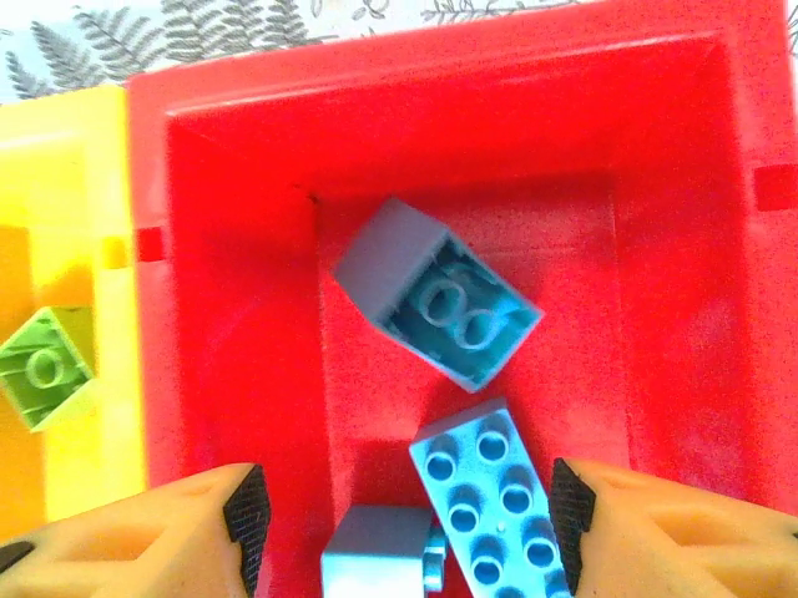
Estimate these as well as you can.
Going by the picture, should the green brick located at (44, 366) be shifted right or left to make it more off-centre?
left
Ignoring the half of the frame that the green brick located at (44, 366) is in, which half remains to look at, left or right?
right
